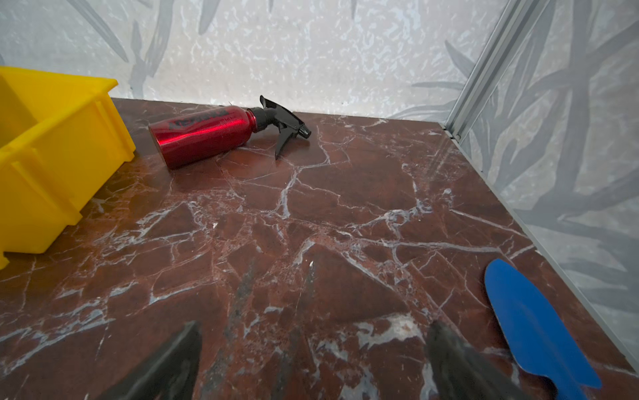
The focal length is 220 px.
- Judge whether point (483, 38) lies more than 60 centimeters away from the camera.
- Nope.
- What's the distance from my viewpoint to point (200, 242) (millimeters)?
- The estimated depth of point (200, 242) from the camera is 211 millimeters.
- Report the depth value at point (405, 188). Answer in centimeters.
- Seen from the camera, point (405, 188) lies at a depth of 29.0 centimeters.
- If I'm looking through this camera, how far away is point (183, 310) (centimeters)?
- Along the camera's viewing axis, point (183, 310) is 17.2 centimeters out.
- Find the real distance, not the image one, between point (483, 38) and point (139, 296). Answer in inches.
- The estimated distance from point (139, 296) to point (483, 38) is 22.2 inches.
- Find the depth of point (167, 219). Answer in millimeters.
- Along the camera's viewing axis, point (167, 219) is 223 millimeters out.
